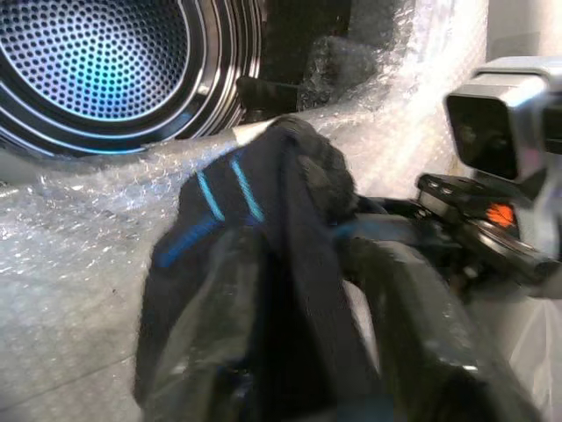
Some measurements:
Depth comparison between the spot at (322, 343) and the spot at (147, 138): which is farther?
the spot at (147, 138)
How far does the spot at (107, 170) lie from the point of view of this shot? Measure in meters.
0.215 metres
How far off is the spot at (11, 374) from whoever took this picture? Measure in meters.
0.201 metres
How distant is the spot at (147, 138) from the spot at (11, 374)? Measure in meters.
0.571 metres
